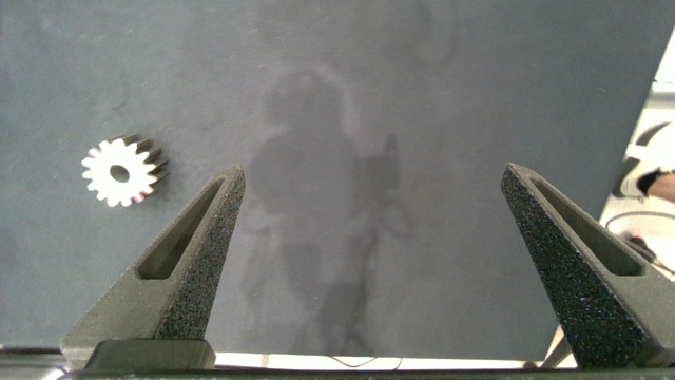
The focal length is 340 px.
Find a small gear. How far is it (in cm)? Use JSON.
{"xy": [124, 167], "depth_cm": 26.0}
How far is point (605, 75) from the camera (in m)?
0.31
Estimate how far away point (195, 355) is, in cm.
6.2
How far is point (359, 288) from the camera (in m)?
0.34
